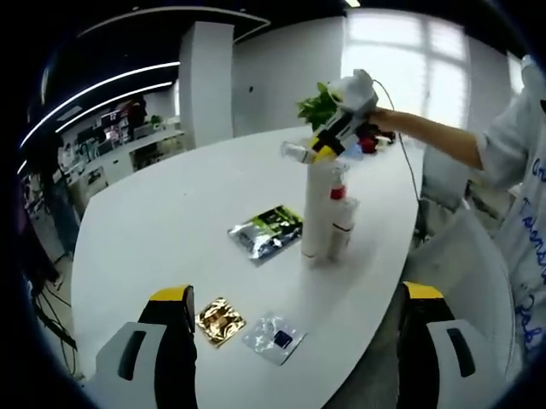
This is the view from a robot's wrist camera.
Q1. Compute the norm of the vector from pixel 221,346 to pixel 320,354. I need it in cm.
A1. 13.2

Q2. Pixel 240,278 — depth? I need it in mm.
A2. 280

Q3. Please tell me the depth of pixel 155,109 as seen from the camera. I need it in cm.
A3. 354.7

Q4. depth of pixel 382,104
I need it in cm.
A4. 170.7

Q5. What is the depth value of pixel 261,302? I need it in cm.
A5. 24.5

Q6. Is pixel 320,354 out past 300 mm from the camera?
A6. nope

